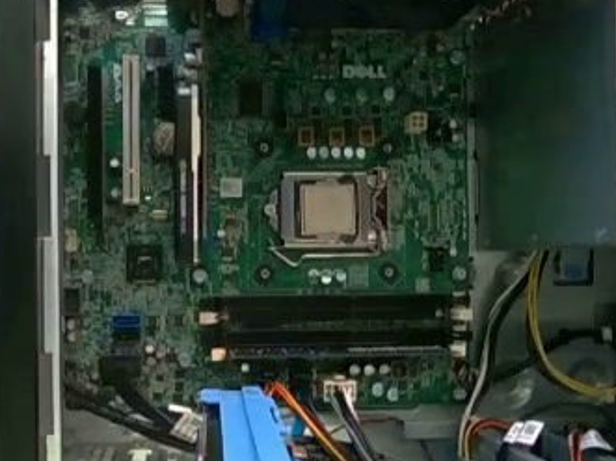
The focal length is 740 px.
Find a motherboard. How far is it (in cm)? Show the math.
Pixel: (268, 186)
Edges: (265, 32), (265, 380)
Span in the image = 380 - 32 = 348 px
Physical span ~ 20.6 cm
Distance from the camera = focal length * physical span / span in the image = 740 * 20.6 / 348 = 43.8 cm
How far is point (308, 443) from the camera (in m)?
0.395
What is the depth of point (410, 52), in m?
0.444
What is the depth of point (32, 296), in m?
0.277
